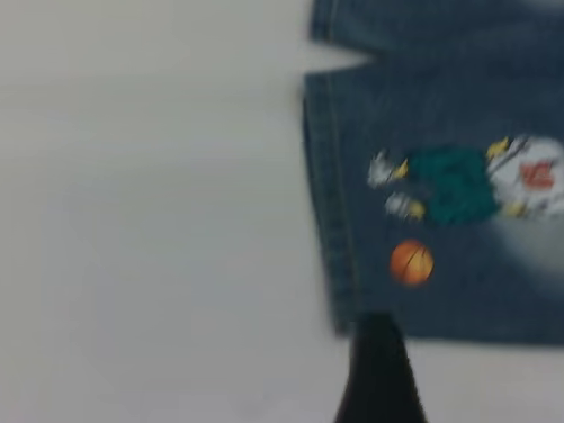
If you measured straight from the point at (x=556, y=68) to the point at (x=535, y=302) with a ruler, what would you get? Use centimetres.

About 17.5 cm.

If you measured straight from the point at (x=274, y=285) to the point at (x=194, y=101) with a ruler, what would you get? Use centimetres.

About 14.9 cm.

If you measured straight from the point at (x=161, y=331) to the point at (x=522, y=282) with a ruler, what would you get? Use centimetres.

About 22.7 cm.

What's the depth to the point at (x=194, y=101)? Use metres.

About 0.488 m.

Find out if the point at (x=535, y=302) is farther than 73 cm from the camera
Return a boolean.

False

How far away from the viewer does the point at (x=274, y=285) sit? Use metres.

About 0.430 m.

